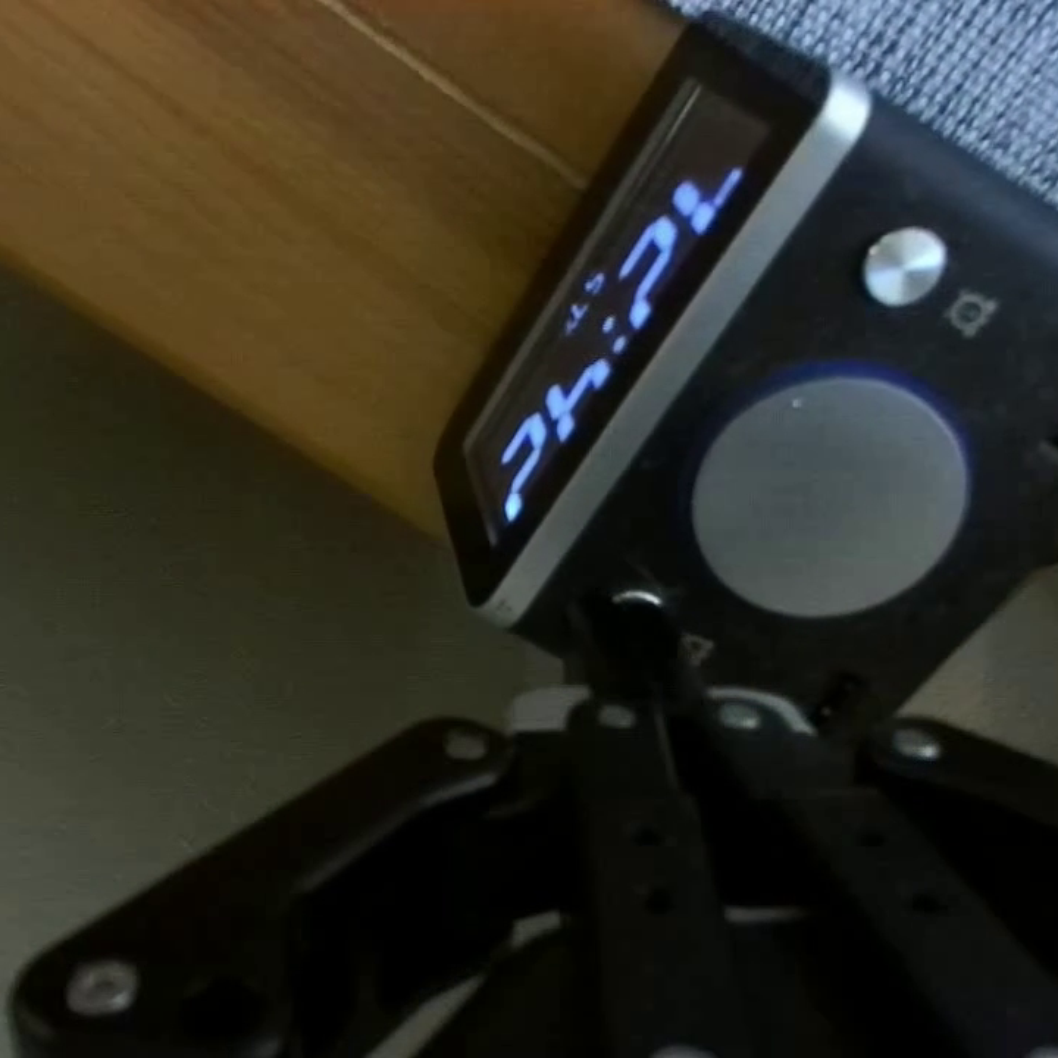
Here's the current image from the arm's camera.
Q: Which image half, left or right, should the arm drop a lid in so it shares a side with the large round grey button near [833, 472]?
1) right
2) left
A: 1) right
Q: If this photo were rotated a quarter turn anticlockwise, which part would the alarm clock end up in, top or bottom?
1) top
2) bottom
A: 1) top
